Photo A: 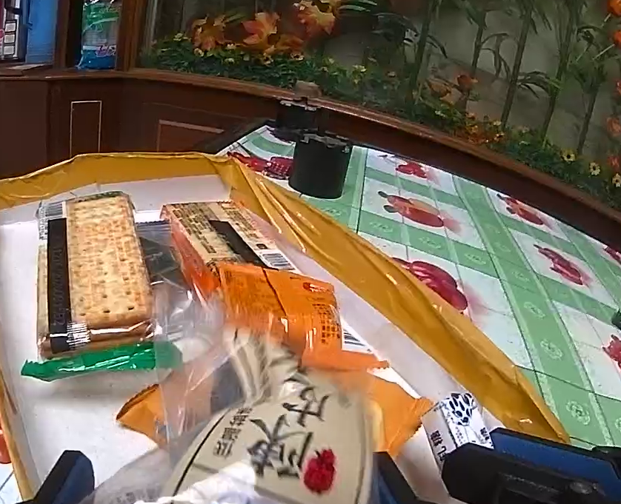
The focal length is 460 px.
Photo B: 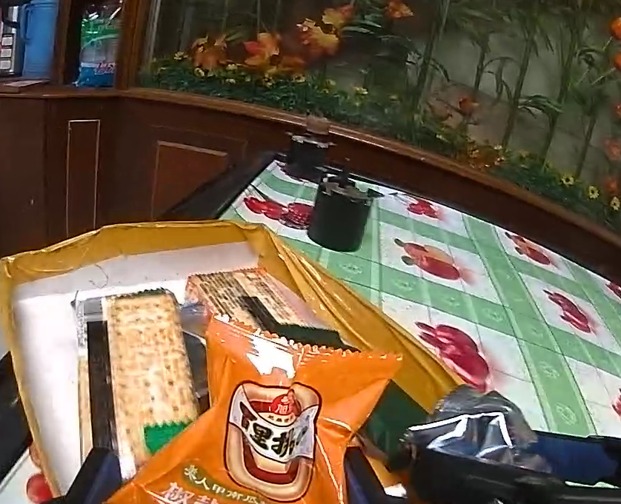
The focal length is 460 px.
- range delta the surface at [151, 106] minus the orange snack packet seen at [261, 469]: 1209 mm
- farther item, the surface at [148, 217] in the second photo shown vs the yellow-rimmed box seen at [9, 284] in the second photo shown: the surface at [148, 217] in the second photo shown
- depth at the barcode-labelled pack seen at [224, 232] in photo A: 273 mm
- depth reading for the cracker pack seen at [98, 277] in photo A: 168 mm
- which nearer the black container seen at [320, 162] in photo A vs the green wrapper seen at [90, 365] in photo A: the green wrapper
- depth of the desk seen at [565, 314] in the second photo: 499 mm
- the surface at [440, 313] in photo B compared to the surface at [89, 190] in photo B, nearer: the surface at [440, 313] in photo B
